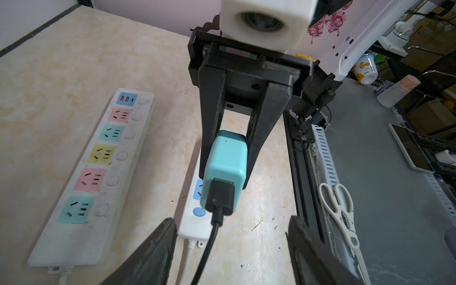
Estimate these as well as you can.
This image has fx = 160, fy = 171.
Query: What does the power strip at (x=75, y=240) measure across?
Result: 8.8 centimeters
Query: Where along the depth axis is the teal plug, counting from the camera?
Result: 10.2 centimeters
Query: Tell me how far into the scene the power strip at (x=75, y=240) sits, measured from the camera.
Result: 21.3 centimeters
